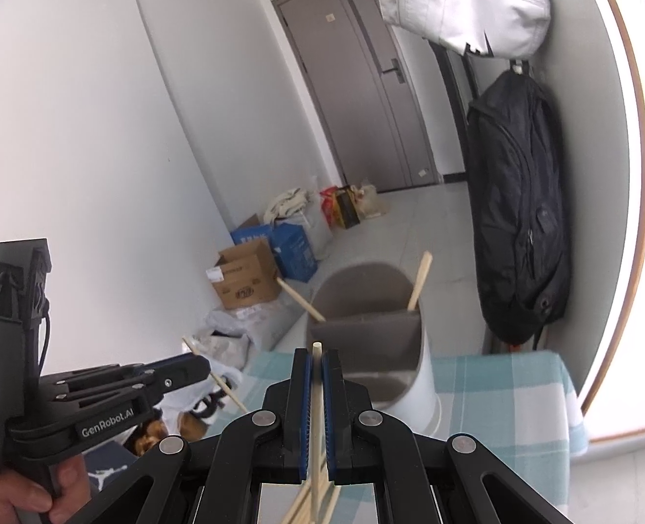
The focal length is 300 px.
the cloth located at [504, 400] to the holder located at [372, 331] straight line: 0.18 meters
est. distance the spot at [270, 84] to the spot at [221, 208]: 1.15 meters
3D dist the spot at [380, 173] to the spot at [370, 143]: 0.29 meters
